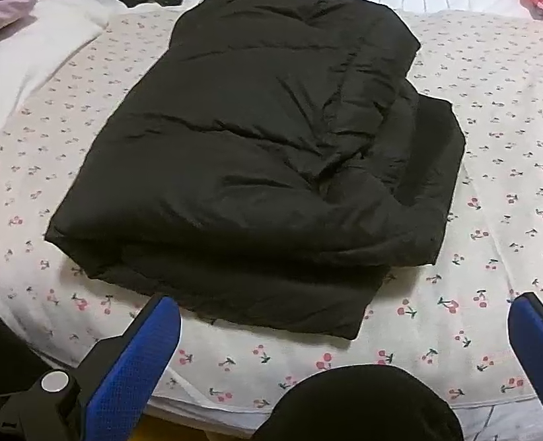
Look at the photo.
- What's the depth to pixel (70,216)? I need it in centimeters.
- 27.6 cm
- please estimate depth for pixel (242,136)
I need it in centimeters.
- 28.2 cm
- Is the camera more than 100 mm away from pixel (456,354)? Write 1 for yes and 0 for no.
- 1
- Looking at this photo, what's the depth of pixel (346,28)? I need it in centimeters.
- 32.6 cm
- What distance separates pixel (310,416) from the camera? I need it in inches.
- 9.1 in
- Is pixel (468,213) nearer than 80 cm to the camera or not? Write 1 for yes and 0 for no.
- 1
